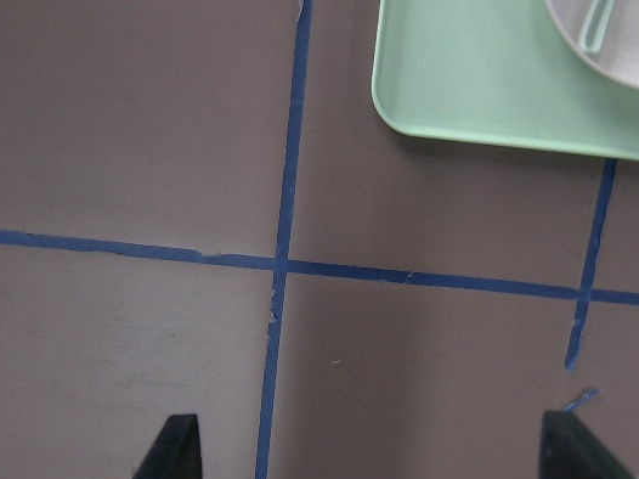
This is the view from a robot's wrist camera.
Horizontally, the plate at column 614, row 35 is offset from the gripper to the right.
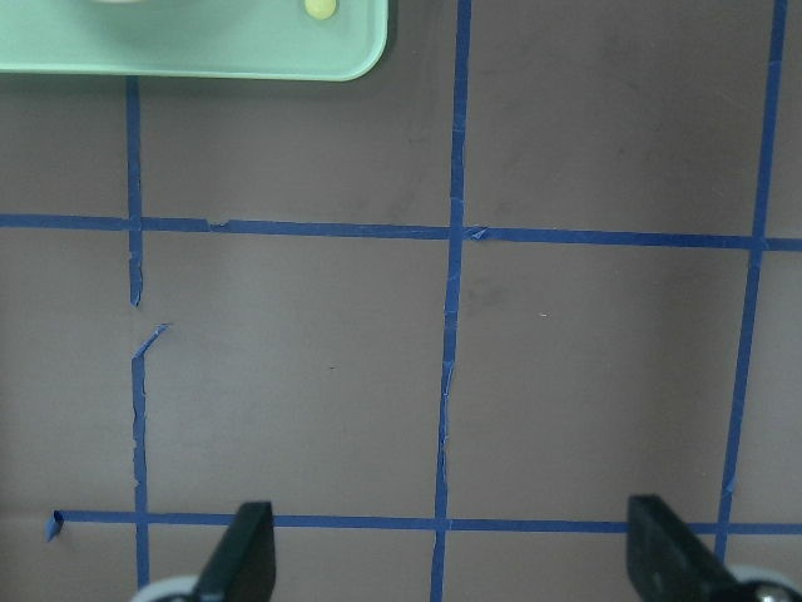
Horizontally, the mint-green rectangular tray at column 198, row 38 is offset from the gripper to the left.
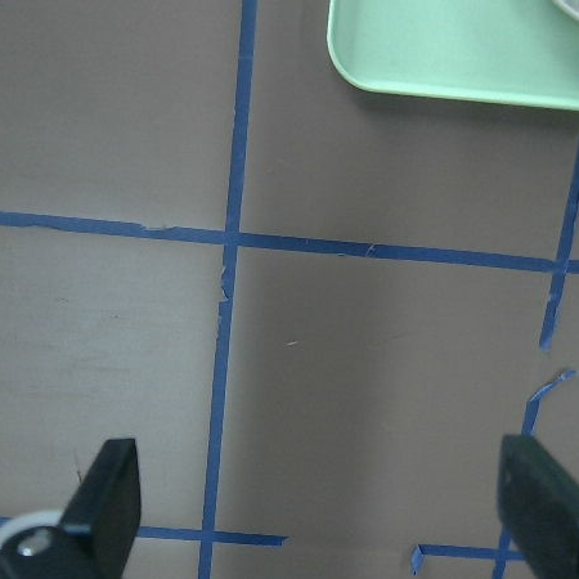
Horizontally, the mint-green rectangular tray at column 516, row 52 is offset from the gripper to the right.
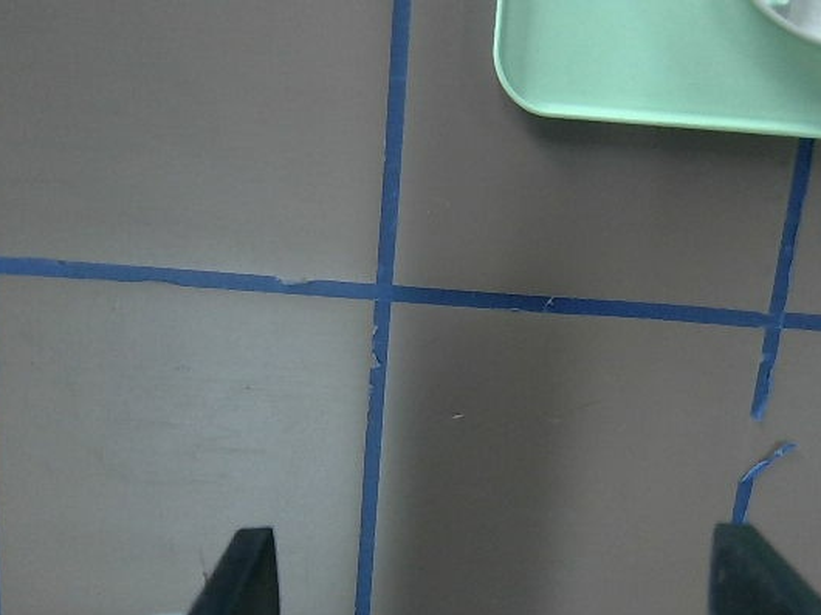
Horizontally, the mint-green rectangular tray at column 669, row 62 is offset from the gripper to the right.
